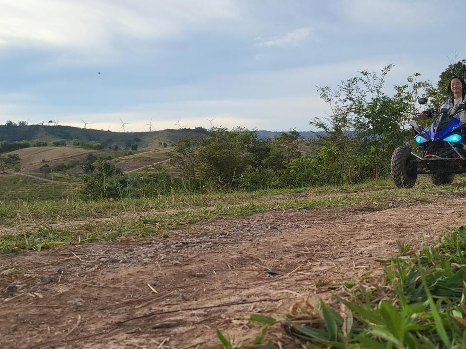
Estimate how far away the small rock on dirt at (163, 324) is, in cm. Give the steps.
Endpoints: (151, 326), (177, 323)
Real span ≈ 9.8 cm
Span in pixels = √((177 - 151)² + (326 - 323)²) = 26 px
Focal length ≈ 420 px
Depth = focal length × real span / span in pixels = 420 × 9.8 / 26 = 158.3 cm
